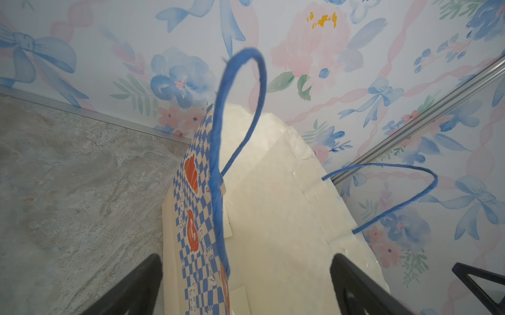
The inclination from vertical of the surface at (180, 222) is 2°.
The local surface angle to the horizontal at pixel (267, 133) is 89°.
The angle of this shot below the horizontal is 38°.
